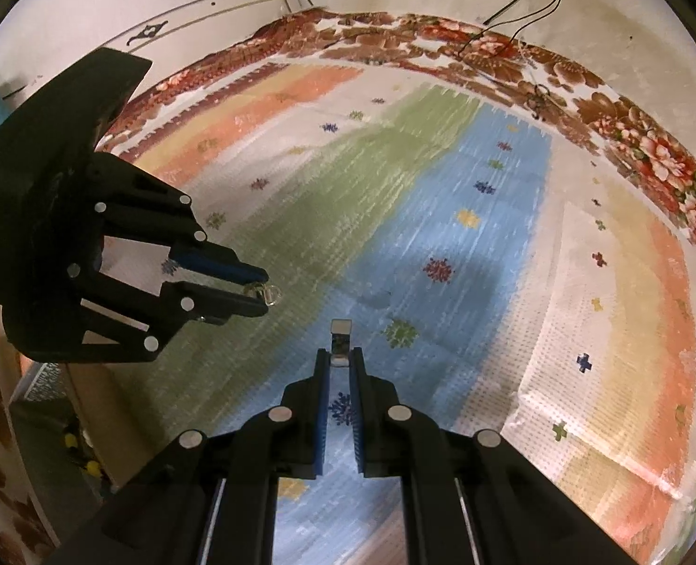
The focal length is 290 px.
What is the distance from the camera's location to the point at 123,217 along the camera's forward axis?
0.115 metres

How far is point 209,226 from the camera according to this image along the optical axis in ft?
0.790

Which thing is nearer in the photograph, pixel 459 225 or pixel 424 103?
pixel 459 225

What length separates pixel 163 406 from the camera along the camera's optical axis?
160mm

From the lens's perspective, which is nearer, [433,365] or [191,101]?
[433,365]

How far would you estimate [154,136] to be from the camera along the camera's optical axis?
372 mm

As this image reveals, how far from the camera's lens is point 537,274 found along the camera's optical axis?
19.8cm

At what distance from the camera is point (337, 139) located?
0.977 ft

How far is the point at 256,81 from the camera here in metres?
0.444

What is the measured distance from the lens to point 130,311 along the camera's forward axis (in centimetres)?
10.1

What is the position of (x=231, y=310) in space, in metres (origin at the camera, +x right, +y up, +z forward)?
(-0.061, -0.015, 0.143)

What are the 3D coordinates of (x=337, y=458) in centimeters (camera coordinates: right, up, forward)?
(-0.6, -10.1, 14.4)

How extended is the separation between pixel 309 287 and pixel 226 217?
114mm

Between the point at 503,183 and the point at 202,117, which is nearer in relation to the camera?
the point at 503,183

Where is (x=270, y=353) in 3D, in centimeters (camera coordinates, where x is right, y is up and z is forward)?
(-5.1, -4.6, 18.1)

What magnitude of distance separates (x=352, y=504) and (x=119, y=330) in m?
0.150

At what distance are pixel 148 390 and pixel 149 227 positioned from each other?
124 mm

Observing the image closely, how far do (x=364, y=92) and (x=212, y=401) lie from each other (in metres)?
0.441

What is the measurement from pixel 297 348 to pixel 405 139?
25.6cm

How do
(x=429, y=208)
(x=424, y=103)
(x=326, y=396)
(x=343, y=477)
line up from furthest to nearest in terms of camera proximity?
(x=424, y=103), (x=429, y=208), (x=343, y=477), (x=326, y=396)

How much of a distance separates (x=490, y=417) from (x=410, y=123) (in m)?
0.329

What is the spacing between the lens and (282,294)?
0.663ft

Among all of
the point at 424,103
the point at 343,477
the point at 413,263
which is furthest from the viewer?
the point at 424,103
